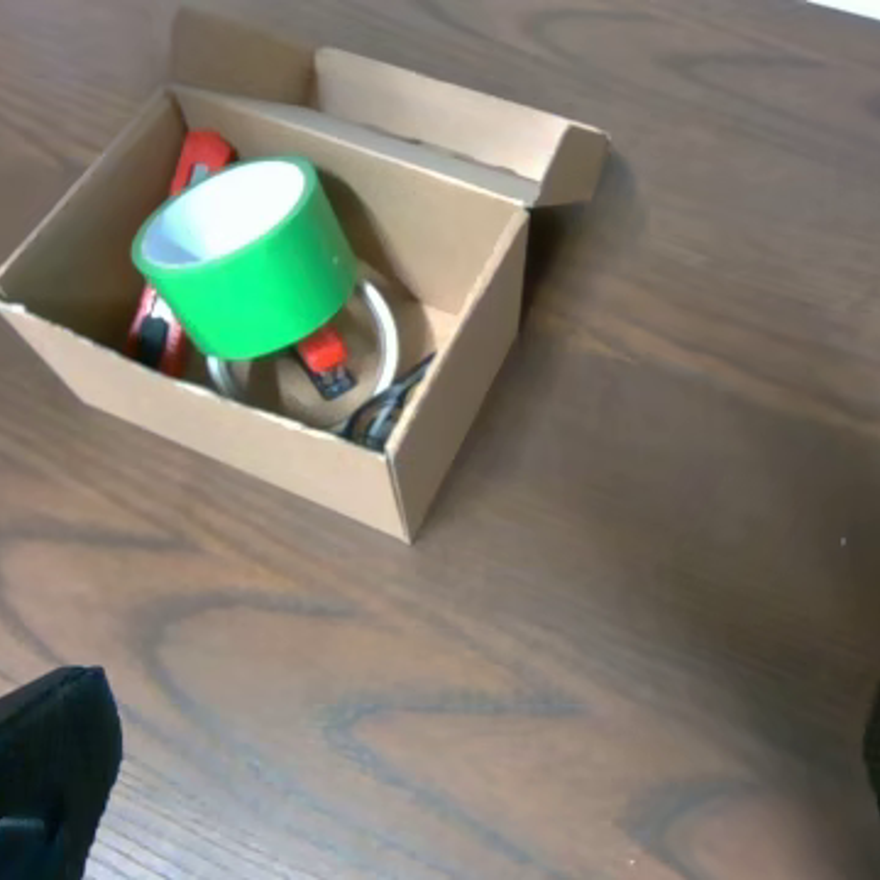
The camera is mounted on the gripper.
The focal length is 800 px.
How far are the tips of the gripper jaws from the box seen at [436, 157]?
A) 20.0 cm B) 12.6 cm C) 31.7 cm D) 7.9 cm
C) 31.7 cm
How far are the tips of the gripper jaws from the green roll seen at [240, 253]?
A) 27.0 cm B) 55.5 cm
A) 27.0 cm
